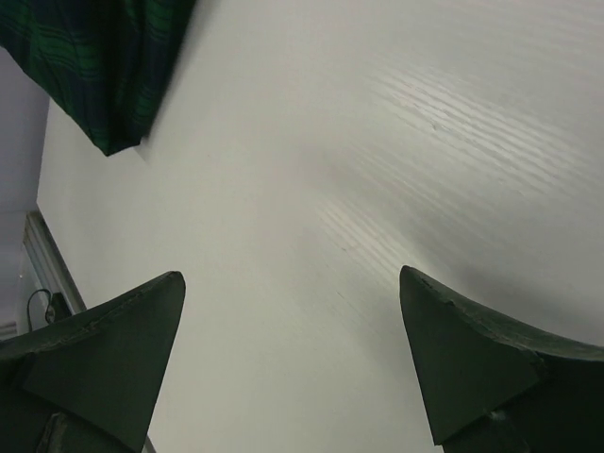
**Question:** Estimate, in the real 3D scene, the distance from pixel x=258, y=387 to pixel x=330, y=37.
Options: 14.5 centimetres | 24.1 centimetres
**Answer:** 24.1 centimetres

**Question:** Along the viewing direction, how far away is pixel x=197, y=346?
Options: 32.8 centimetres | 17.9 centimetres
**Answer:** 32.8 centimetres

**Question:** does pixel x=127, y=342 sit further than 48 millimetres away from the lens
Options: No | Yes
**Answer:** Yes

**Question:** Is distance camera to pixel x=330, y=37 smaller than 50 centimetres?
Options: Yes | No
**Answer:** Yes

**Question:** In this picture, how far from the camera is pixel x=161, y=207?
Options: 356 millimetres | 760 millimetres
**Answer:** 356 millimetres

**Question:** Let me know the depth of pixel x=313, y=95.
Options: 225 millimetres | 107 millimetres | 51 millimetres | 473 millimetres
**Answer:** 225 millimetres

